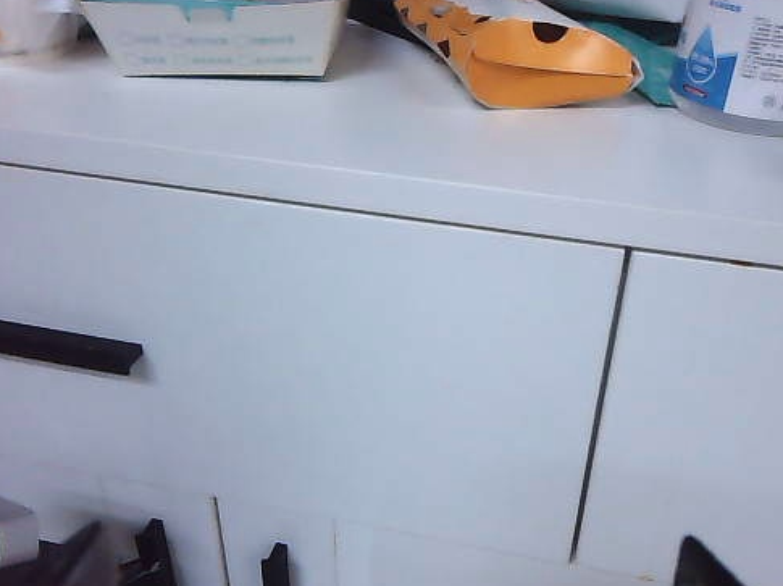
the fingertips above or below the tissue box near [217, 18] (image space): below
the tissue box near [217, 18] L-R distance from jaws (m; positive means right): -0.120
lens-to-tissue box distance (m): 0.371
